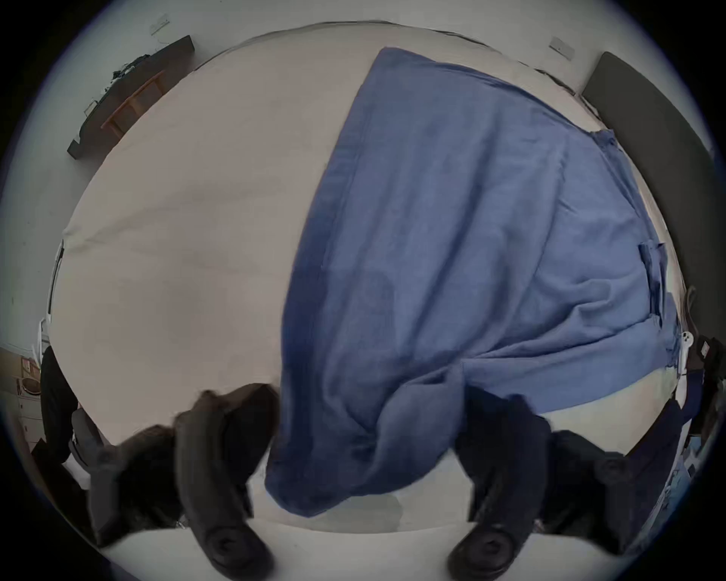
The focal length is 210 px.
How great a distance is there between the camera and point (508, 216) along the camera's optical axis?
0.148 meters

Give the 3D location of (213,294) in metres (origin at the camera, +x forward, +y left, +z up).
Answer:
(0.108, 0.090, -0.002)

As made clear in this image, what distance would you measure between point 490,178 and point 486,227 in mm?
56

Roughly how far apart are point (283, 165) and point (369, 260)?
95mm

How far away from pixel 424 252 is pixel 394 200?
46 millimetres

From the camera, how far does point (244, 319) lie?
0.349 ft

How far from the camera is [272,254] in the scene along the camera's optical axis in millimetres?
115

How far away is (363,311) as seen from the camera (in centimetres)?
14.0

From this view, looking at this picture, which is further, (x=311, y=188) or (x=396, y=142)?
(x=396, y=142)

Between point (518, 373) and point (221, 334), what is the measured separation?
0.198 meters

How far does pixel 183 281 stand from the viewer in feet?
0.361

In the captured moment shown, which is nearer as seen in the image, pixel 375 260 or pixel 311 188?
pixel 311 188

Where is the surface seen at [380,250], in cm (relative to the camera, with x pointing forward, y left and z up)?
(14.8, -1.2, 2.8)

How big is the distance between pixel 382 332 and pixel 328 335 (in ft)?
0.116

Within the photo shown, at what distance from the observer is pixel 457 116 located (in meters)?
0.162

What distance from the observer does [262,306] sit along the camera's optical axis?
10.9 cm

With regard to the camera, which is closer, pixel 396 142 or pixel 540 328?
pixel 540 328

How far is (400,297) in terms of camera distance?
0.460 ft

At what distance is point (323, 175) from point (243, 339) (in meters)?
0.114

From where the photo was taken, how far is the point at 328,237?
0.151m

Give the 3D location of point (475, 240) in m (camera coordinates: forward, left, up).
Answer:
(0.147, -0.086, 0.039)
